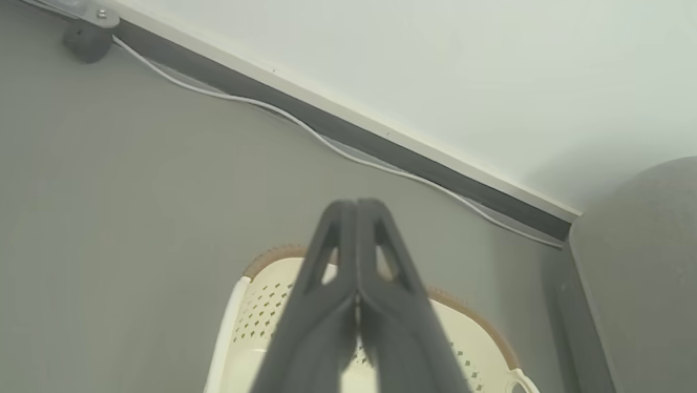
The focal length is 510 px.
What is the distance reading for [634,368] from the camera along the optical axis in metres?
0.611

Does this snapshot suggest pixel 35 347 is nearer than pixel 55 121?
Yes

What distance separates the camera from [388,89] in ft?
2.757

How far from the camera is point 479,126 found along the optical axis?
872 mm

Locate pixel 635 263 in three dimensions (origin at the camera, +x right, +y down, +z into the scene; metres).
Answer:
(0.387, 0.090, 0.671)

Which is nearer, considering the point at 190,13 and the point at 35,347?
the point at 35,347

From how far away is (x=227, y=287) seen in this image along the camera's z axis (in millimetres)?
628

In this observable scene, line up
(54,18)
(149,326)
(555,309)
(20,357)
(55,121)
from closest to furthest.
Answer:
(20,357) → (149,326) → (55,121) → (54,18) → (555,309)

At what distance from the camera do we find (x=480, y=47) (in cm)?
76.5

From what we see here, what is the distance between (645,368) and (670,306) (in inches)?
3.16

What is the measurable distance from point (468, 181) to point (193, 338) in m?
0.580

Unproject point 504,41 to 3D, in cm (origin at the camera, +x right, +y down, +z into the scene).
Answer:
(23.7, -23.3, 75.2)

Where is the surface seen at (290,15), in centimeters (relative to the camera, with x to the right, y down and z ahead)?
(-8.5, -27.4, 76.7)

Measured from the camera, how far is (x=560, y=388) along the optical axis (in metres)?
0.754

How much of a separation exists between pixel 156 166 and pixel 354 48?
341 millimetres

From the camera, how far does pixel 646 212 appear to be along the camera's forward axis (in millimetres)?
694

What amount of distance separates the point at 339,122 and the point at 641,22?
0.487 metres

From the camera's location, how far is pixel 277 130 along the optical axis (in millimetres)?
859

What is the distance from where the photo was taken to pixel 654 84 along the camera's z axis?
76.8 centimetres

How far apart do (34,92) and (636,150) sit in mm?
942

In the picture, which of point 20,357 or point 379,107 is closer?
point 20,357

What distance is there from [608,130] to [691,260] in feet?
1.020

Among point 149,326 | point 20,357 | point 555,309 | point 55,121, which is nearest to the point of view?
point 20,357
